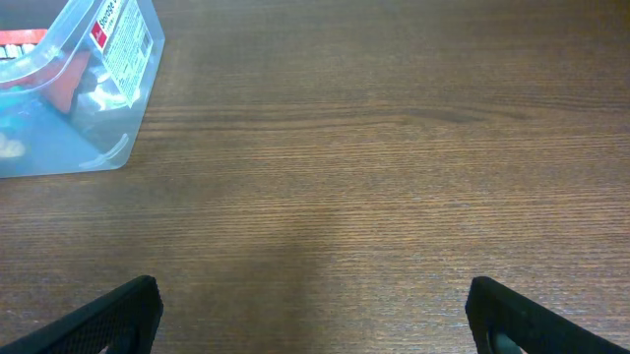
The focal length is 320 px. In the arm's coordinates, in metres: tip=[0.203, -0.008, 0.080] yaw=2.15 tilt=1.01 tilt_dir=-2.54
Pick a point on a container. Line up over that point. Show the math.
Container: at (77, 82)
Spot straight below the gripper: (316, 335)
Error right in the picture ≈ -0.144 m
Error up in the picture ≈ 0.127 m
Picture right, in the arm's axes = (cos(yaw), sin(yaw)) = (cos(2.15), sin(2.15)) = (-0.547, 0.837)
Picture up, in the arm's axes = (-sin(yaw), cos(yaw)) = (-0.837, -0.547)
Move = error right · picture right + error up · picture up = -0.144 · (-0.547, 0.837) + 0.127 · (-0.837, -0.547) = (-0.028, -0.190) m
Goal = tip + move = (0.203, -0.008) + (-0.028, -0.190) = (0.175, -0.198) m
Length of the move = √((-0.028)² + (-0.190)²) = 0.192 m
Lined up before moving (within 0.02 m)? 0.192 ≥ 0.02, so no
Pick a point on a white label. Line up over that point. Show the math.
White label: at (128, 50)
Spot straight below the gripper: (316, 335)
Error right in the picture ≈ -0.143 m
Error up in the picture ≈ 0.187 m
Picture right, in the arm's axes = (cos(yaw), sin(yaw)) = (cos(2.15), sin(2.15)) = (-0.547, 0.837)
Picture up, in the arm's axes = (-sin(yaw), cos(yaw)) = (-0.837, -0.547)
Move = error right · picture right + error up · picture up = -0.143 · (-0.547, 0.837) + 0.187 · (-0.837, -0.547) = (-0.078, -0.222) m
Goal = tip + move = (0.203, -0.008) + (-0.078, -0.222) = (0.125, -0.230) m
Length of the move = √((-0.078)² + (-0.222)²) = 0.235 m
Lined up before moving (within 0.02 m)? 0.235 ≥ 0.02, so no
